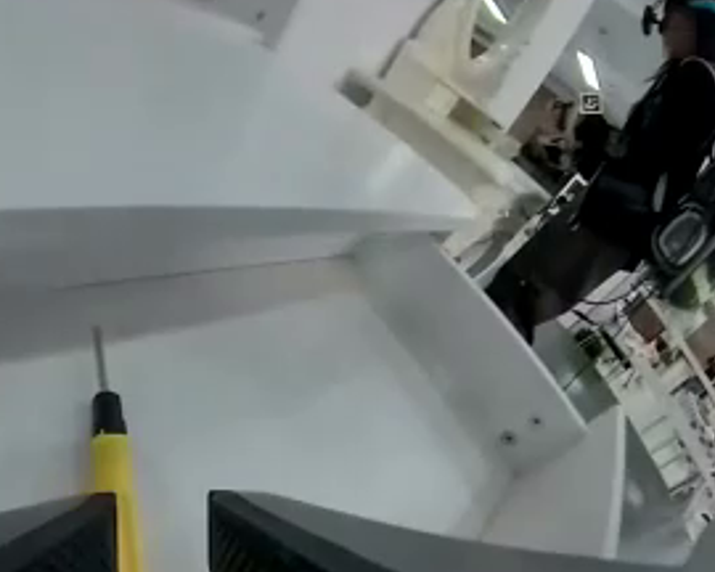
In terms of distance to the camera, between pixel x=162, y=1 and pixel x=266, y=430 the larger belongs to pixel x=162, y=1.
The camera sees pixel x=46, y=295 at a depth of 18.4 centimetres.
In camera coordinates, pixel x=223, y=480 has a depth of 19.3 centimetres.
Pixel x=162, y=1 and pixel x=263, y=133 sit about 39.3 centimetres from each other.
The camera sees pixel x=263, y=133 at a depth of 22.1 centimetres.
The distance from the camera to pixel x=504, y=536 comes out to 28.9 centimetres.
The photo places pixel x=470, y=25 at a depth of 118.1 centimetres.
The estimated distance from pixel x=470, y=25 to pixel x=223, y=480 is 139.4 centimetres.
